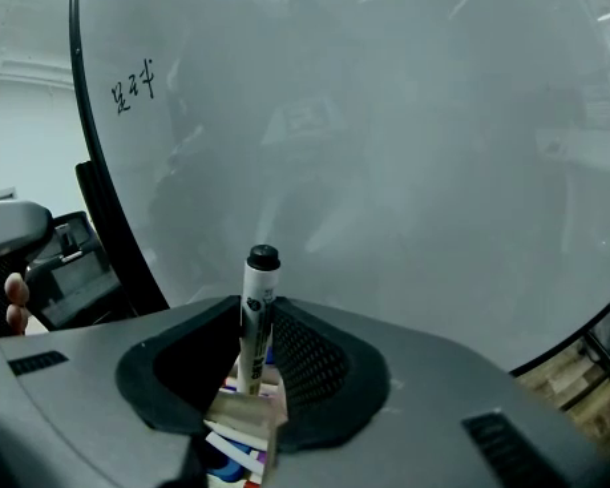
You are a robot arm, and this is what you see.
- the whiteboard marker at [258, 313] depth (from camera): 10.2 cm
- farther from camera (point [174, 246] vs point [320, 23]): point [174, 246]
- range to point [285, 318]: 9.6 cm
- the whiteboard marker at [258, 313] → point [320, 23] length: 14.7 cm
